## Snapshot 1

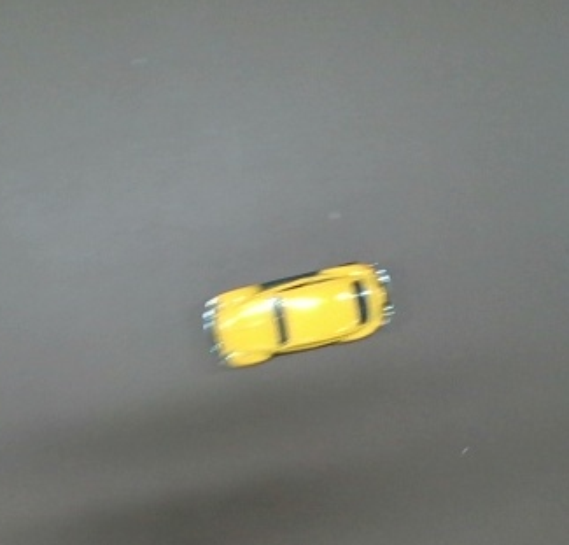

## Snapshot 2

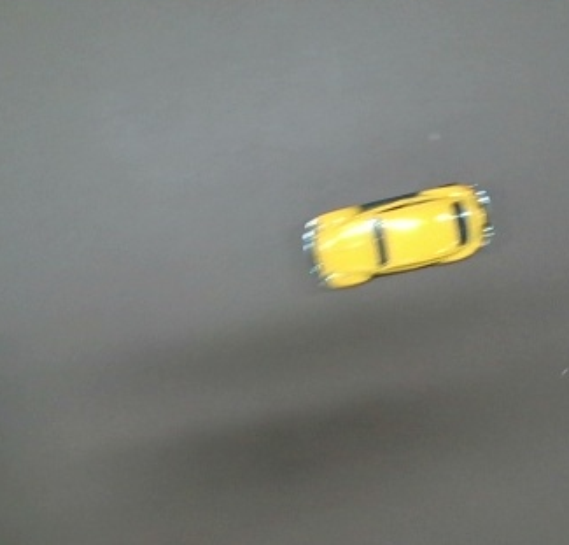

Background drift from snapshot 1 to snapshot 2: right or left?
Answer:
Right
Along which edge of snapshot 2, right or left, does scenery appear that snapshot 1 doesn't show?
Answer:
Left
